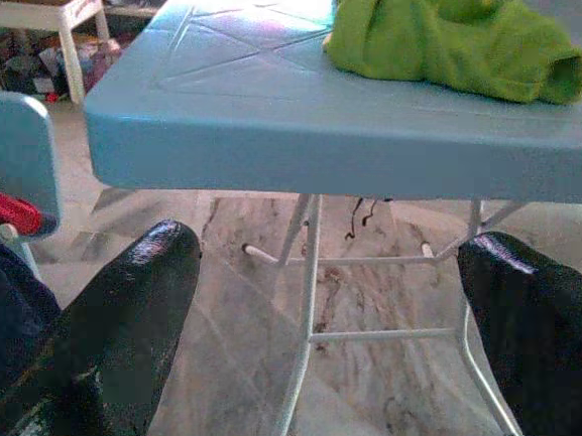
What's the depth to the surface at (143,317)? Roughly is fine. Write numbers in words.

Seven centimetres.

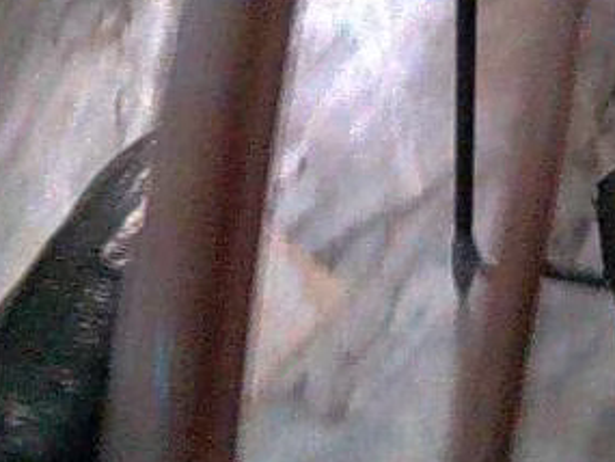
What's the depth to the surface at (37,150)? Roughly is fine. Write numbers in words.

One hundred eight centimetres.

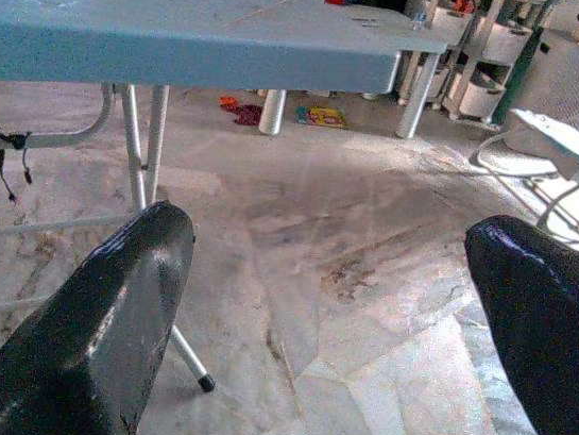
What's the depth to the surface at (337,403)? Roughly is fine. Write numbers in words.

Eighty-nine centimetres.

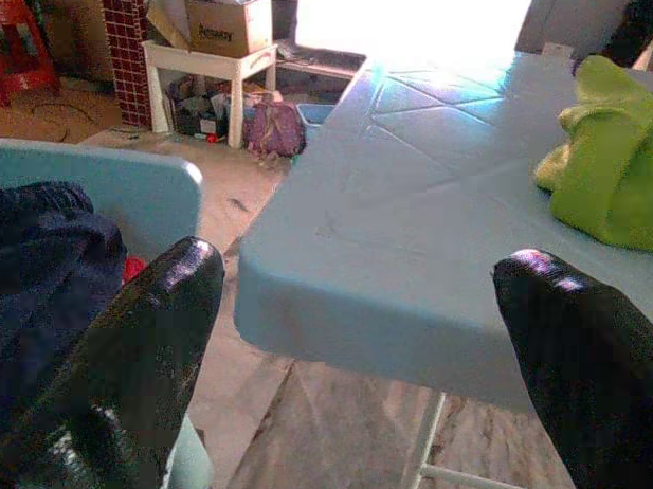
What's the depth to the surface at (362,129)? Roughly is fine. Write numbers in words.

Twenty-nine centimetres.

